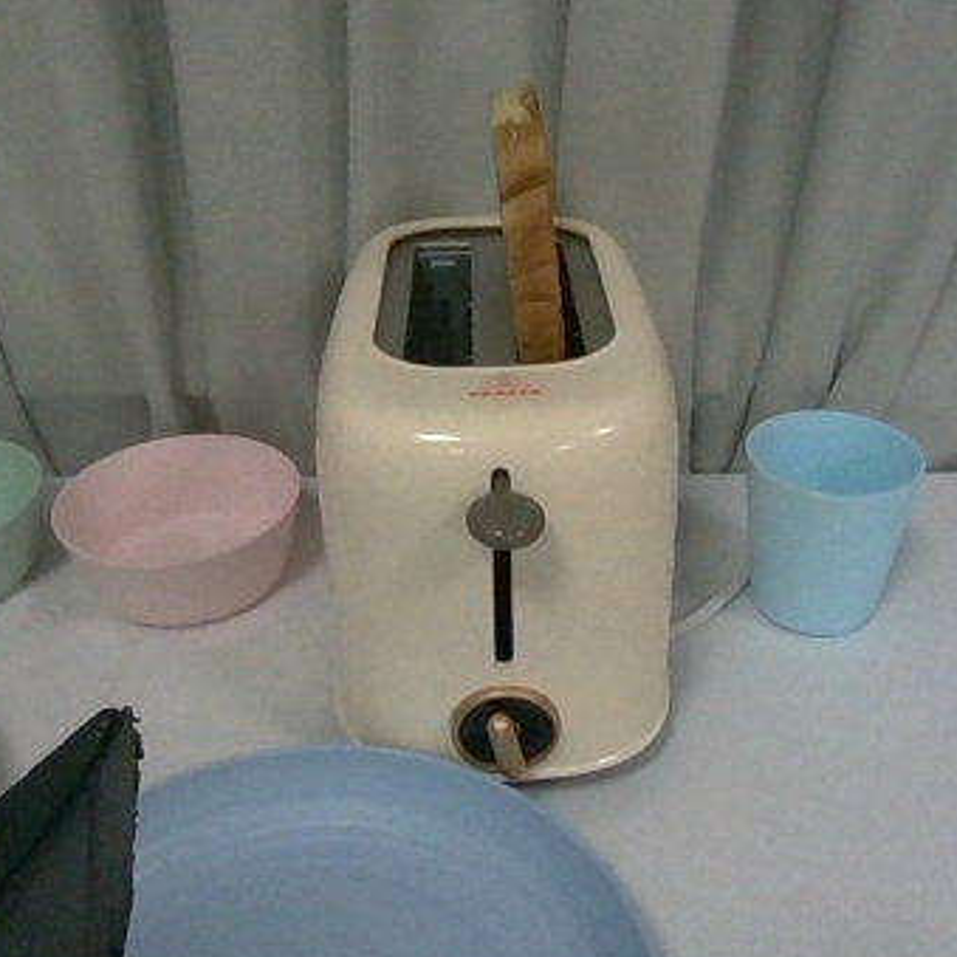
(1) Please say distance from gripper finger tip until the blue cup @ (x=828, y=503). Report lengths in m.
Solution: Around 0.39 meters to the blue cup @ (x=828, y=503).
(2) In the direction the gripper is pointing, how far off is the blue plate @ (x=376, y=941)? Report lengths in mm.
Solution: The blue plate @ (x=376, y=941) is 165 millimeters ahead.
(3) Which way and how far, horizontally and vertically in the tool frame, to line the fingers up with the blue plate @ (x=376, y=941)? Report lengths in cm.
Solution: To center the blue plate @ (x=376, y=941) on the tool axis, the gripper moves 4 centimeters left and 25 centimeters down.
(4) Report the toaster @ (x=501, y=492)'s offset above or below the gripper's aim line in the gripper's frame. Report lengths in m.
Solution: The up/down move of the end effector in its own frame that lines it up with the toaster @ (x=501, y=492) is 0.11 meters down.
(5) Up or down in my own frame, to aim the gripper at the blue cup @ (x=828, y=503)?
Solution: In the gripper frame, pointing straight at the blue cup @ (x=828, y=503) requires the gripper to move down.
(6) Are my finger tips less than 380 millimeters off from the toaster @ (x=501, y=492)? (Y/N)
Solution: Y.
